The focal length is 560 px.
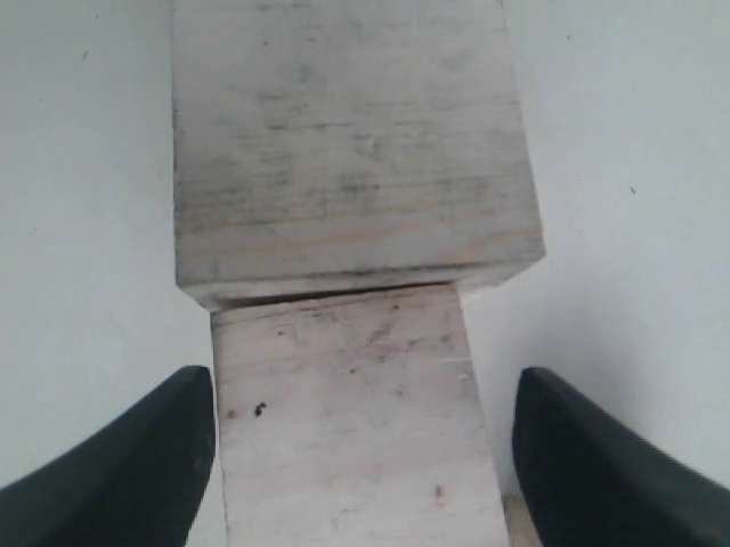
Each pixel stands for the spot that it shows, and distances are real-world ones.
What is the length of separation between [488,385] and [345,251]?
9.9cm

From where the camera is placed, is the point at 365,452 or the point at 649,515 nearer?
the point at 649,515

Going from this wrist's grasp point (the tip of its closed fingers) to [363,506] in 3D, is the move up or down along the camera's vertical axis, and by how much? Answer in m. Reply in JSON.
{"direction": "down", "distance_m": 0.023}

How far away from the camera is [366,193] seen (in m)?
0.124

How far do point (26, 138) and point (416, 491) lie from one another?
0.606 ft

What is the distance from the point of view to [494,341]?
198 millimetres

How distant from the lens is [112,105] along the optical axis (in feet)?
0.701

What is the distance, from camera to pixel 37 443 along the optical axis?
0.180m

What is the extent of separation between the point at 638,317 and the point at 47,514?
0.637 feet

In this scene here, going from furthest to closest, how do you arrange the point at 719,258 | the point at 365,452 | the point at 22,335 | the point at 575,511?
the point at 719,258
the point at 22,335
the point at 365,452
the point at 575,511

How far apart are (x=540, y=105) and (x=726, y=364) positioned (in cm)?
11.7

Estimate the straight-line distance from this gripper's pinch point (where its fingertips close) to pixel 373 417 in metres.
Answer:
0.008

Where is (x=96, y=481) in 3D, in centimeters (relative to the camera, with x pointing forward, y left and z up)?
(7.5, 3.5, -3.0)

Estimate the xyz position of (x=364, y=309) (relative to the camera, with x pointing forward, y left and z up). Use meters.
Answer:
(0.131, 0.000, -0.013)

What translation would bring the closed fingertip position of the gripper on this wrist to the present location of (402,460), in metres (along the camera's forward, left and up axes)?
(0.004, -0.009, -0.014)

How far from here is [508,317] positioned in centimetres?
20.1

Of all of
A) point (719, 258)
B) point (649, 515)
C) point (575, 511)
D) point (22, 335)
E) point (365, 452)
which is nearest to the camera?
point (649, 515)

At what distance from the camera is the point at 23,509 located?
2.64 inches

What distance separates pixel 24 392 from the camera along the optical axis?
184mm

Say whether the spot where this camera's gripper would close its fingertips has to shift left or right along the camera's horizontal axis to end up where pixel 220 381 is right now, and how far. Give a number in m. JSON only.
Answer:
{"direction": "left", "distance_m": 0.031}

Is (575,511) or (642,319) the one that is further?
(642,319)

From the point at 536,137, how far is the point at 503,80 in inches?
3.68

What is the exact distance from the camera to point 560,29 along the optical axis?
234 mm

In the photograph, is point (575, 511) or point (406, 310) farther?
point (406, 310)

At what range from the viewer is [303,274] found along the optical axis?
119 mm

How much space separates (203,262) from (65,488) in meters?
0.053

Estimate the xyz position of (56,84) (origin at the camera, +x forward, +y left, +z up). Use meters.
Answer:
(0.215, 0.116, 0.063)
